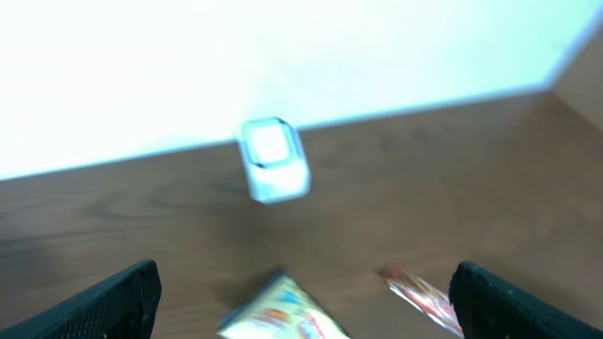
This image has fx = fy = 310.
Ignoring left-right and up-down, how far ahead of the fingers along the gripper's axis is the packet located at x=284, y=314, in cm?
Estimated 16.2 centimetres.

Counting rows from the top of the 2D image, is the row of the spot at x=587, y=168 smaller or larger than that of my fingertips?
The row number is smaller for the spot at x=587, y=168.

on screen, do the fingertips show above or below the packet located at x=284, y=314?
In the image, the fingertips are above the packet located at x=284, y=314.

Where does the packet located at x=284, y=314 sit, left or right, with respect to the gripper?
Left.

